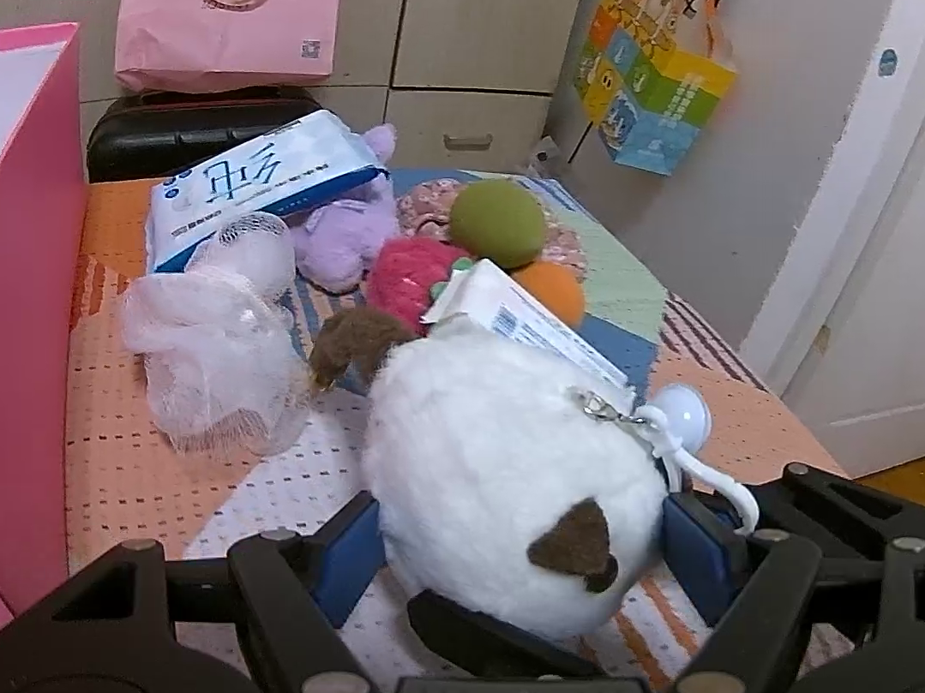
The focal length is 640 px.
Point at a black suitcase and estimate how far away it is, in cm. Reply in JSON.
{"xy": [147, 133], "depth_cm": 70.3}
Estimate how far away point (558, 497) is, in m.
0.134
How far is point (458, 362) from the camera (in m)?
0.148
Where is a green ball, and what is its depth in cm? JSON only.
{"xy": [495, 218], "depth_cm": 27.8}
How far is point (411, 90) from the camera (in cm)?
106.9
